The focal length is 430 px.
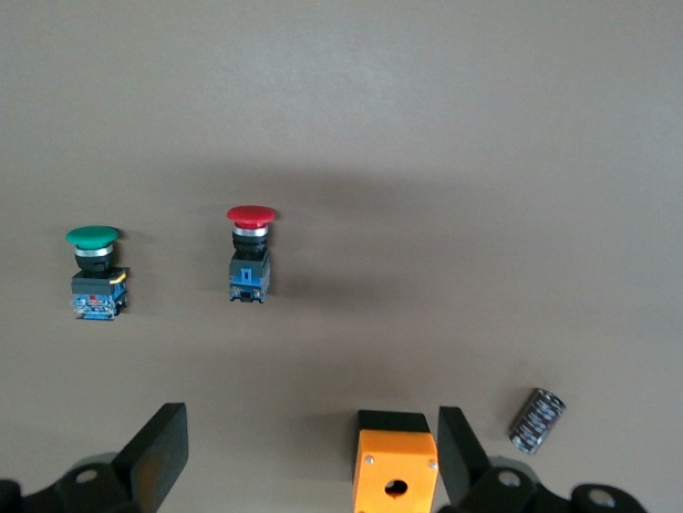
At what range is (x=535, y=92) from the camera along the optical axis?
356 mm

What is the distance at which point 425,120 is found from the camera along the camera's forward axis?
0.360m

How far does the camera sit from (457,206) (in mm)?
382

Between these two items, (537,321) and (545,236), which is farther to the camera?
(537,321)

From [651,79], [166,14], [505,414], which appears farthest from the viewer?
[505,414]

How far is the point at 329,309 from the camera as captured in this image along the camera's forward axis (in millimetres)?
408

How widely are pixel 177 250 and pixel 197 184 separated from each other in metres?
0.064

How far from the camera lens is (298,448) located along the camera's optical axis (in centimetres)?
45.4

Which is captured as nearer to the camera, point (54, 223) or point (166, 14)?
point (166, 14)

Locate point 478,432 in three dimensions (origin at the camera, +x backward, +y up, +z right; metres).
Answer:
(-0.455, -0.189, 0.148)

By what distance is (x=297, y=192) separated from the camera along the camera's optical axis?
14.76 inches

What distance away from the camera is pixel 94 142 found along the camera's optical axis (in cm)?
35.7

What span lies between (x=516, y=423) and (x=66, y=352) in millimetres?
459

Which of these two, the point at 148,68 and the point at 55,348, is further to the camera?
the point at 55,348

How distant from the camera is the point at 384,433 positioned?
412 millimetres

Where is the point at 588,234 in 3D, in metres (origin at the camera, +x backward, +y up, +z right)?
(-0.393, 0.021, 0.229)

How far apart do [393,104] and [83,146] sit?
26.1cm

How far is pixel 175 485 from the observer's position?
1.522ft

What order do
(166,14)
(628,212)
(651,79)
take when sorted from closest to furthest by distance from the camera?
1. (166,14)
2. (651,79)
3. (628,212)

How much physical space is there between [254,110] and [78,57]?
0.142 meters

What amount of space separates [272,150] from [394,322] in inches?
7.70

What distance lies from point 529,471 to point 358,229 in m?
0.347

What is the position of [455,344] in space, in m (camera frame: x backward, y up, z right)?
(-0.423, -0.087, 0.113)
